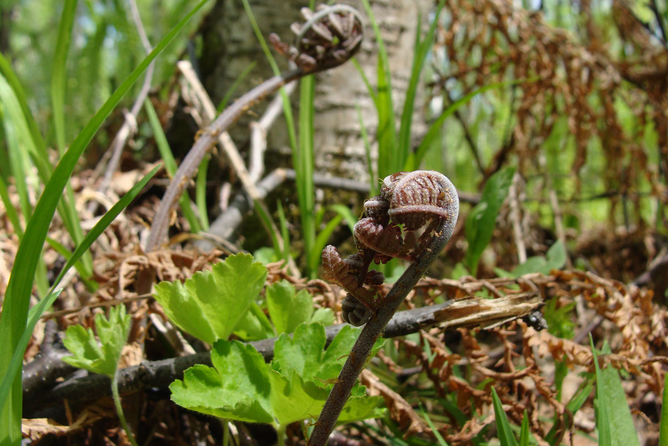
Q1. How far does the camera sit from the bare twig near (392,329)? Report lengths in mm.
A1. The bare twig near (392,329) sits about 197 mm away.

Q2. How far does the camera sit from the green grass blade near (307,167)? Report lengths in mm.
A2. The green grass blade near (307,167) sits about 298 mm away.

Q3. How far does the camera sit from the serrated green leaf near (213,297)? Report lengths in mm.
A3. The serrated green leaf near (213,297) sits about 195 mm away.

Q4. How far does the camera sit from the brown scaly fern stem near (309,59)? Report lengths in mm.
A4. The brown scaly fern stem near (309,59) sits about 257 mm away.

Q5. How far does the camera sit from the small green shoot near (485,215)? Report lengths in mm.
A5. The small green shoot near (485,215) sits about 299 mm away.

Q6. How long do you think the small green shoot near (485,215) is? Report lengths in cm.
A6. I'd put the small green shoot near (485,215) at 5.3 cm.

